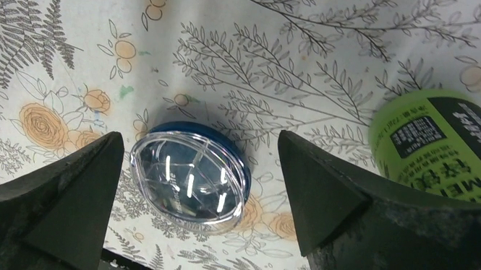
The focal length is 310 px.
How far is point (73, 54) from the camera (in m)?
0.188
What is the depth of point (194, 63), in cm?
17.0
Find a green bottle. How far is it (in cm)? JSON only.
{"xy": [436, 136], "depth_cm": 12.3}
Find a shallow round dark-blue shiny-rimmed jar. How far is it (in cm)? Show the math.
Position in the image: (189, 167)
Edges: (139, 139), (243, 208)
Size in the image = √((243 - 139)² + (208 - 139)²) = 125 px
Real size ≈ 7.6 cm
Distance = focal length · real size / size in the image = 310 · 7.6 / 125 = 18.8 cm
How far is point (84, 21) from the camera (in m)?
0.176
